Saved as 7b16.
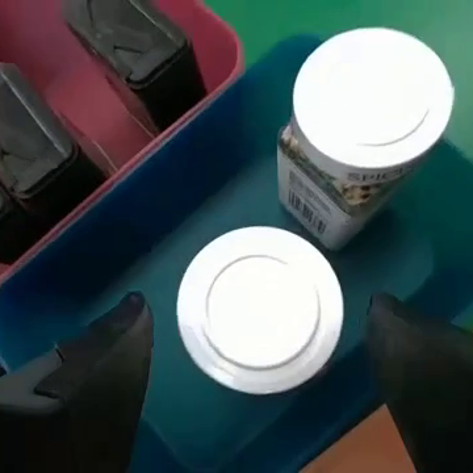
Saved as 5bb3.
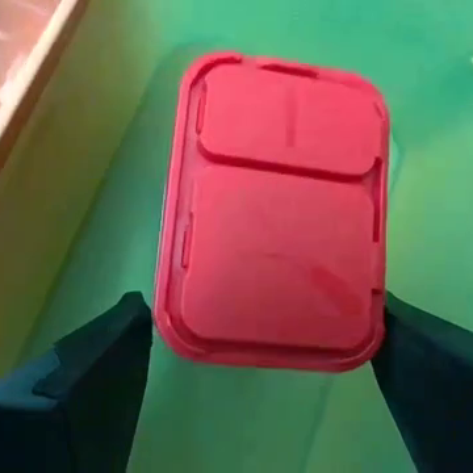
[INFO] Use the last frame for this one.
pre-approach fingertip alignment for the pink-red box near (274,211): Right 0.1 cm, up 3.1 cm
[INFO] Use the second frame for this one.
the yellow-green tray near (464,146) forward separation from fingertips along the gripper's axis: 5.7 cm
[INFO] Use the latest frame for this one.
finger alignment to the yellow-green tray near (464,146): Right 7.8 cm, up 3.6 cm
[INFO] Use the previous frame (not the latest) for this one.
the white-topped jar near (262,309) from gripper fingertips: 0.8 cm
